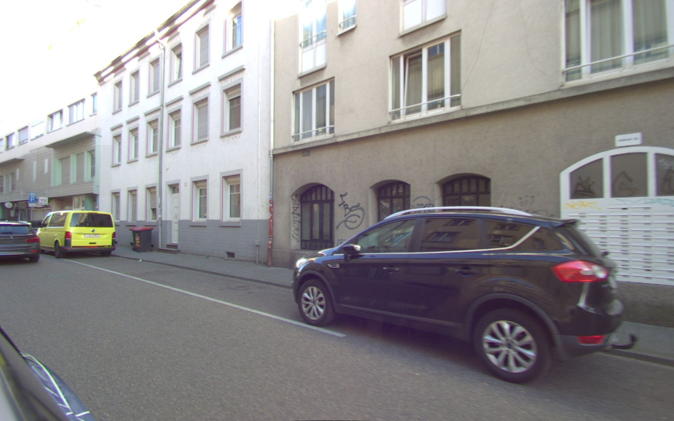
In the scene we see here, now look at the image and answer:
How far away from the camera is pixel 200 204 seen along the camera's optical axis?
1442cm

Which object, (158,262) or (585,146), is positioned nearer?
(585,146)

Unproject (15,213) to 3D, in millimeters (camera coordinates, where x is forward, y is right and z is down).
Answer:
(30643, -27642, 384)

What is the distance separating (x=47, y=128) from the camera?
26331 mm

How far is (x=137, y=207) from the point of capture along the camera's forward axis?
57.2 ft

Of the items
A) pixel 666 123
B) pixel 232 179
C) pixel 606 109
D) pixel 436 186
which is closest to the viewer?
pixel 666 123

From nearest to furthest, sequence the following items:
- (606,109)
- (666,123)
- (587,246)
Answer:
(587,246) < (666,123) < (606,109)

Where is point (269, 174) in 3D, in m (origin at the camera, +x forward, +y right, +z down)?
(10.78, -1.90, -1.05)

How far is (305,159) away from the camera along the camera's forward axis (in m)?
9.90

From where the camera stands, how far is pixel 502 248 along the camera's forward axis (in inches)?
141

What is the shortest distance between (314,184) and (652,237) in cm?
720

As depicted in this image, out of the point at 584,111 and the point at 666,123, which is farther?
the point at 584,111

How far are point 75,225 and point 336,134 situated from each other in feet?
37.8

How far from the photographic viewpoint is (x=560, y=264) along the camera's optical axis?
313 cm

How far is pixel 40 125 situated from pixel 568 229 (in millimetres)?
35245

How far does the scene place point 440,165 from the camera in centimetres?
719

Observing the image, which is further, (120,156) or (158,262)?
(120,156)

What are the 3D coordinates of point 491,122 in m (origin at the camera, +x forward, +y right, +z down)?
(6.54, 3.00, -1.58)

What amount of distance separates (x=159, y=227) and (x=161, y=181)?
6.58 feet

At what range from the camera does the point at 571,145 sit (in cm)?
571

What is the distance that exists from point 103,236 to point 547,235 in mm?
16023

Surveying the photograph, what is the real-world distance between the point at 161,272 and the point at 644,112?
38.1 ft

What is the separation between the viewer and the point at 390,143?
26.4ft
